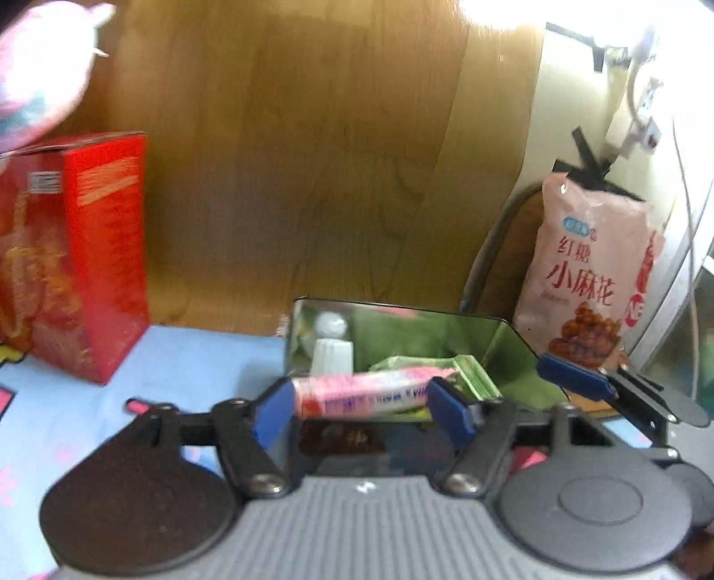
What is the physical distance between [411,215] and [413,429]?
0.216 meters

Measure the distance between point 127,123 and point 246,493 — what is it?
328 millimetres

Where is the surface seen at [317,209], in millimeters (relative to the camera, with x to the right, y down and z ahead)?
(-45, -90, 301)

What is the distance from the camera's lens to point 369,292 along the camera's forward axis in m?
0.369

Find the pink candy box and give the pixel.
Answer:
(363,393)

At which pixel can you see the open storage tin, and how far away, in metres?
[504,352], 0.299 metres

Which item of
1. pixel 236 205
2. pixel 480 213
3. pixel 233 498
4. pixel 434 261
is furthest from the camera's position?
pixel 434 261

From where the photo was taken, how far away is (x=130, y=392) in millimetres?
223

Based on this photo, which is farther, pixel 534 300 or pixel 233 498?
pixel 534 300

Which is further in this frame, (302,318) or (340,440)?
(302,318)

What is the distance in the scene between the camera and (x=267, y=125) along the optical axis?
24.8 cm

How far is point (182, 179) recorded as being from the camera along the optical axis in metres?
0.259

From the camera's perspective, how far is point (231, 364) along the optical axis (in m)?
0.289

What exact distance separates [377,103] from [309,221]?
128 millimetres

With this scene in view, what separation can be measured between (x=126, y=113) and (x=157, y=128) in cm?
4.2

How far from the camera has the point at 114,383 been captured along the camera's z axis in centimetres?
22.3

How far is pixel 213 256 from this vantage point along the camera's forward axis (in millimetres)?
308

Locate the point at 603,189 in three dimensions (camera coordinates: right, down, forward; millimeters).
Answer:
(305, -149, 326)

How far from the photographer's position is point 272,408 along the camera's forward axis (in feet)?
0.345
